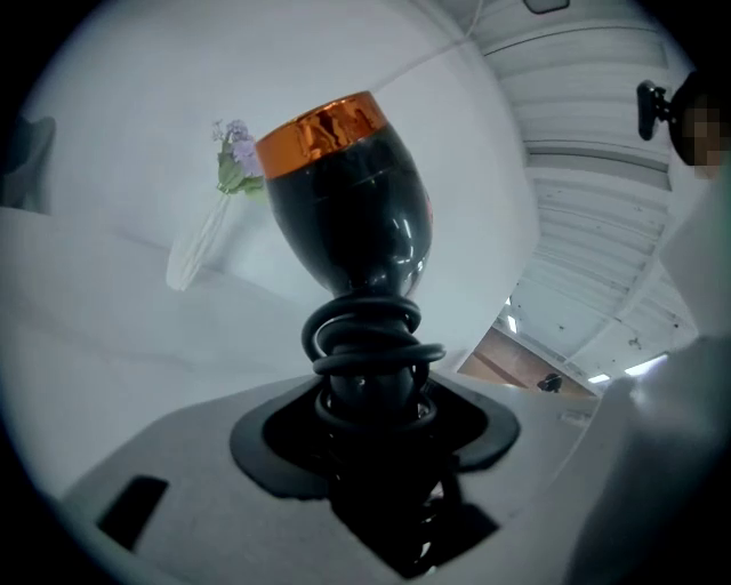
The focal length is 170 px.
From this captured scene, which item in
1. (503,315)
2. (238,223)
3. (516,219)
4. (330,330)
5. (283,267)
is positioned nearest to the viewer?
(330,330)

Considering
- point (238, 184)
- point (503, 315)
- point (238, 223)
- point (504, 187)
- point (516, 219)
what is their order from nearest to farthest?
point (238, 184) → point (238, 223) → point (504, 187) → point (516, 219) → point (503, 315)

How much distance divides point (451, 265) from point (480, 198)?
16.70 inches

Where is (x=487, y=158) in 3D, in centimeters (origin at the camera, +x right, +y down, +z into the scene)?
(67.1, -74.7, 70.7)

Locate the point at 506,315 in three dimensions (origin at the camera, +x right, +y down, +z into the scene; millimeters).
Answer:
(3726, 664, 3867)

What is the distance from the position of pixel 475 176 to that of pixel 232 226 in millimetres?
1092

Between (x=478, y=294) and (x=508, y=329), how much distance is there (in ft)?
15.952

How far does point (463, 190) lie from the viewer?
71.9cm

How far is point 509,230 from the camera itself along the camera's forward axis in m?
1.060

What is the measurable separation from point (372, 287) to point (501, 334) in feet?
21.535

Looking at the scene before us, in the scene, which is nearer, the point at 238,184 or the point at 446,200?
the point at 238,184

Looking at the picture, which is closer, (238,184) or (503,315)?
(238,184)

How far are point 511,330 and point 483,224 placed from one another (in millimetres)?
5254

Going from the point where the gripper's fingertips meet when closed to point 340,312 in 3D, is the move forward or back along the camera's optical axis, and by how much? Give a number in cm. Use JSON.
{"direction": "back", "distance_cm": 2.2}

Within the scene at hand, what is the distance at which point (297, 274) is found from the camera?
0.555m

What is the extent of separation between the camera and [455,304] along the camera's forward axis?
40.98 inches

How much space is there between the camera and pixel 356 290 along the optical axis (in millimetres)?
92

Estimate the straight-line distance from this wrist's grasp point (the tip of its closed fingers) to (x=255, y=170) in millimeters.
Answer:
348

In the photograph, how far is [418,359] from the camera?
0.247 feet

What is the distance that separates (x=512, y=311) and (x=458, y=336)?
3.977 metres

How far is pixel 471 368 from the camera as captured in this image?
49.64 inches

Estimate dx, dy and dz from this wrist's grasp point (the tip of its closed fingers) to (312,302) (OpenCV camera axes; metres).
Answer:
(-0.210, -0.013, 0.505)

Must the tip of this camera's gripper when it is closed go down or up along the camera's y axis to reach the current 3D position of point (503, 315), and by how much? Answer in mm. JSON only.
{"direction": "down", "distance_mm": 629}

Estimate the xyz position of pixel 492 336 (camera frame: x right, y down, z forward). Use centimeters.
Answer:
(416.5, 150.8, 490.0)

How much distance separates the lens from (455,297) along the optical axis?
1.012 metres

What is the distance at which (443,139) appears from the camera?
571 millimetres

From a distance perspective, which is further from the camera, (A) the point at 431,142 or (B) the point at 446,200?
(B) the point at 446,200
